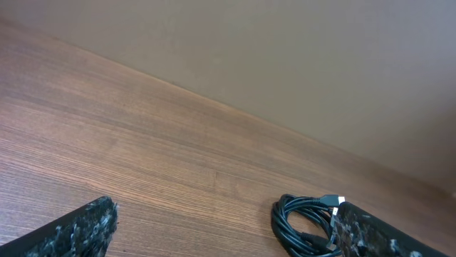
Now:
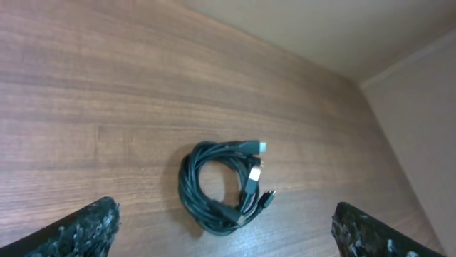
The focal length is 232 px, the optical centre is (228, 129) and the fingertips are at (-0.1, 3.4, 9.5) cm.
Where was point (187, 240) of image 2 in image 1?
out of view
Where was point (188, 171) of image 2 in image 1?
[279, 209]
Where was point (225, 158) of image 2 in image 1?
[309, 213]
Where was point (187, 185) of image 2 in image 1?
[282, 220]
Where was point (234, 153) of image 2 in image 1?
[316, 206]
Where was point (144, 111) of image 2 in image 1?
[243, 170]
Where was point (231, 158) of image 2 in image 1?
[314, 212]
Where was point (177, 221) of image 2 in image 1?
[271, 247]
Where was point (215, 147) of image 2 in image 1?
[300, 198]
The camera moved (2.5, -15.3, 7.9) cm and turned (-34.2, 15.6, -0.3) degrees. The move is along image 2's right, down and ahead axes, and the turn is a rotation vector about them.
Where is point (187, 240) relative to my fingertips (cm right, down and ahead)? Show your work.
In image 1: out of view, so can't triangulate
Depth ≈ 26.8 cm
Right of the camera = (x - centre x) × depth / focal length = (187 - 228) × 26.8 / 232 = -4.7 cm
Down from the camera = (y - centre y) × depth / focal length = (240 - 129) × 26.8 / 232 = 12.8 cm
Offset = (right, down, depth) - fingertips = (-4.7, 12.8, 26.8) - (-0.1, 3.4, 9.5) = (-4.6, 9.4, 17.3) cm
Between the fingers? no
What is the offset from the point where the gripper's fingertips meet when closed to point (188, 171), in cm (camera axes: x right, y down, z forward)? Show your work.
In image 1: (279, 209)
Lens distortion: small
Corrected for the turn = (279, 209) rotated by (34.2, -15.6, 0.3) degrees = (213, 65)
Parallax in y = 65 - 171 = -106 px
Pixels from centre = 65 - 129 = -64 px
Depth = (focal length × move down - pixels from centre × move ahead) / parallax = (232 × (-15.3) - (-64) × 7.9) / (-106) = (-3549.6 - (-505.6)) / (-106) = -3044 / (-106) = 28.7 cm
Right of the camera = (x - centre x) × depth / focal length = (188 - 228) × 28.7 / 232 = -4.9 cm
Down from the camera = (y - centre y) × depth / focal length = (171 - 129) × 28.7 / 232 = 5.2 cm
Offset = (right, down, depth) - fingertips = (-4.9, 5.2, 28.7) - (-0.1, 3.4, 9.5) = (-4.8, 1.8, 19.2) cm
Between the fingers? no
